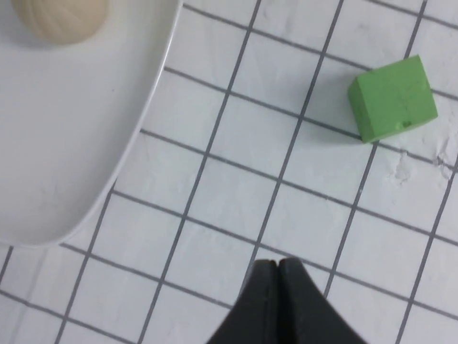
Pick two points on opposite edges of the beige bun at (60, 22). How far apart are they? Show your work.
Real span ≈ 4.4 cm
Edges: (23, 22), (103, 22)
Span in pixels = 103 - 23 = 80 px
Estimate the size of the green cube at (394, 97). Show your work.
Real span ≈ 4.2 cm
Edges: (353, 112), (430, 86)
Span in pixels = √((430 - 353)² + (112 - 86)²) = 81 px
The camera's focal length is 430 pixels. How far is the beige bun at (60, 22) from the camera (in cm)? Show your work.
Distance = focal length × real span / span in pixels = 430 × 4.4 / 80 = 23.7 cm
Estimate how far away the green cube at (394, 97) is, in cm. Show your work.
Distance = focal length × real span / span in pixels = 430 × 4.2 / 81 = 22.3 cm
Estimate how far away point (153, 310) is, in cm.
25.8
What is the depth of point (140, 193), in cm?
26.2
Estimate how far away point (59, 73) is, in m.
0.268
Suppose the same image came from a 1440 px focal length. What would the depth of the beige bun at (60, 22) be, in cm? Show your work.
Distance = focal length × real span / span in pixels = 1440 × 4.4 / 80 = 79.2 cm
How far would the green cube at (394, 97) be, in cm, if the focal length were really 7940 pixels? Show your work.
Distance = focal length × real span / span in pixels = 7940 × 4.2 / 81 = 411.7 cm
